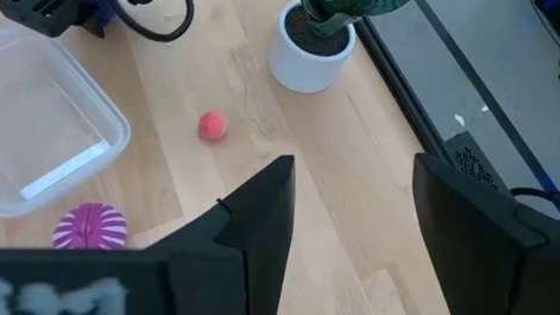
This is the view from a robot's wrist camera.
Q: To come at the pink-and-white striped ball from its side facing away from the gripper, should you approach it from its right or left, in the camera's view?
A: Left
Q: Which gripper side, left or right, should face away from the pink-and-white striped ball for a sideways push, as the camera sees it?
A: Right
